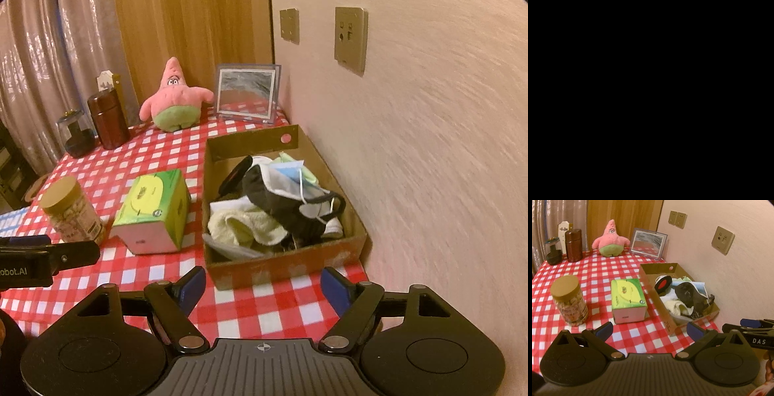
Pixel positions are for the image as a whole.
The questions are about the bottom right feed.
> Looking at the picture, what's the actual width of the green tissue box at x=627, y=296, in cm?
9.4 cm.
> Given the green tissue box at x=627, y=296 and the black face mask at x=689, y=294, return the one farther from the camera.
The black face mask.
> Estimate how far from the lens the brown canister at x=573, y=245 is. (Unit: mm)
483 mm.
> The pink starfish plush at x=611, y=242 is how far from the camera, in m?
0.561 m.
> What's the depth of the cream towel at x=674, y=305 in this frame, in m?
0.327 m.
